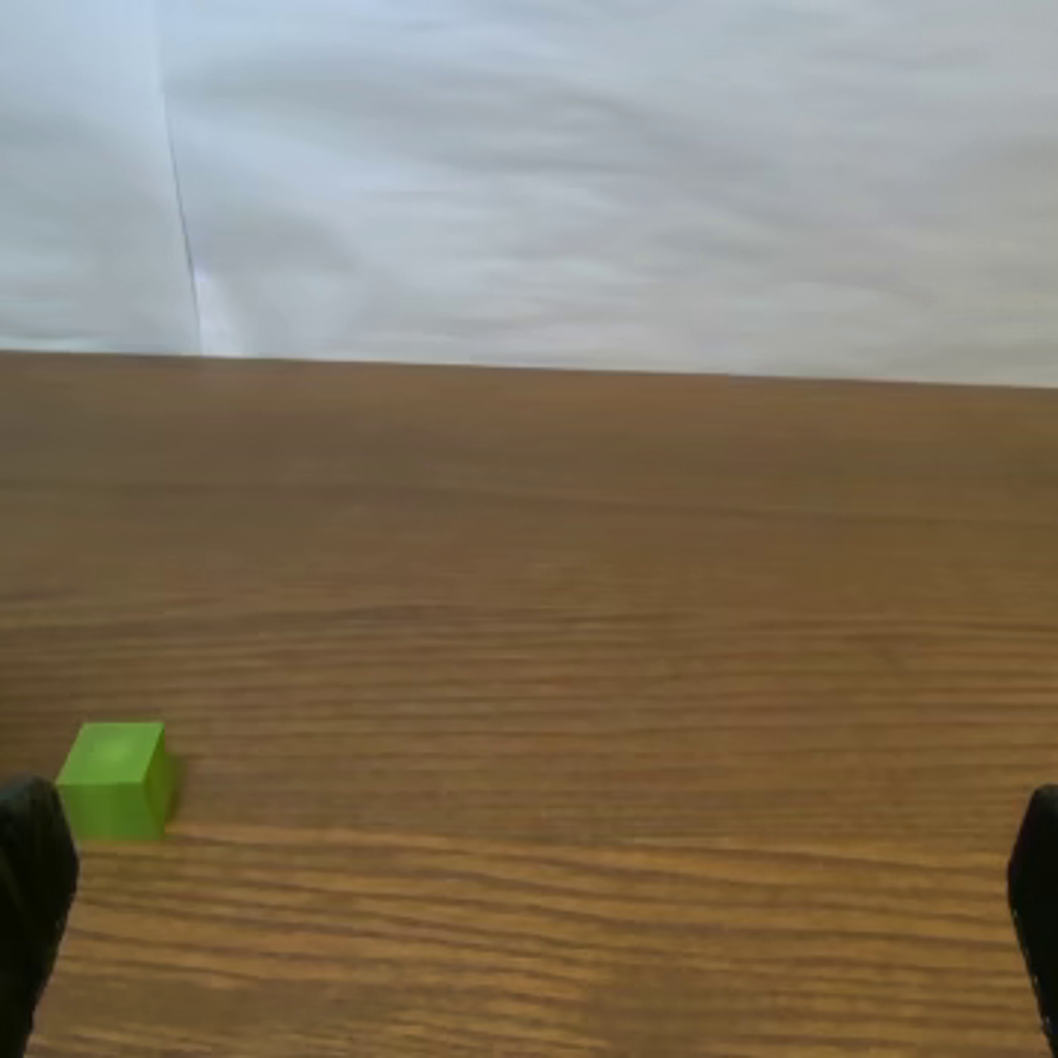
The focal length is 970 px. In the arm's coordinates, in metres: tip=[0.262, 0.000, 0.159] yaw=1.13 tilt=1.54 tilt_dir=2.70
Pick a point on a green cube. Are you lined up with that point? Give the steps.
Green cube: at (119, 765)
Going straight down, the gripper lands: below the image
Gap right in the image ~ -0.131 m
Gap up in the image ~ 0.152 m
Image right, in the arm's axes = (cos(yaw), sin(yaw)) = (cos(1.13), sin(1.13)) = (0.427, 0.904)
Image up, in the arm's axes = (-sin(yaw), cos(yaw)) = (-0.904, 0.427)
Move = gap right * image right + gap up * image up = -0.131 * (0.427, 0.904) + 0.152 * (-0.904, 0.427) = (-0.193, -0.054) m
New position = tip + move = (0.262, 0.000) + (-0.193, -0.054) = (0.069, -0.054) m
Distance to move = sqrt((-0.193)**2 + (-0.054)**2) = 0.200 m
Lined up (within 0.02 m)? 0.200 >= 0.02, so no
